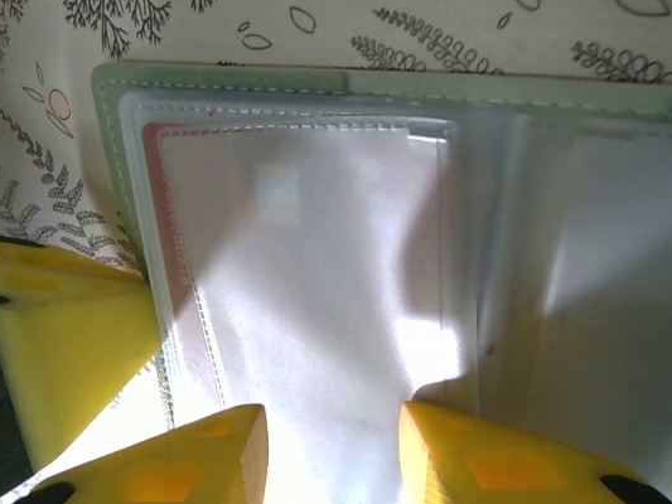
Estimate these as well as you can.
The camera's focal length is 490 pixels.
dist the surface at (39, 56) to the point at (162, 222) in millimeters? Number only.
53

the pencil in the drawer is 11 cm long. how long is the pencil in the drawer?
the pencil is 11 cm long.

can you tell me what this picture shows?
yellow gripper fingers reach over a green-edged holder with clear plastic sleeves, lying on a leaf-patterned surface.

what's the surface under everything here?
a pale cloth with a leafy print

How far does the point at (162, 222) lie from the point of view of this shot in millimeters? Number only.
104

I wonder if the surface at (167, 465) is further away from the camera than the surface at (39, 56).
no

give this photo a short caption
gripper over a green-trimmed plastic sleeve holder

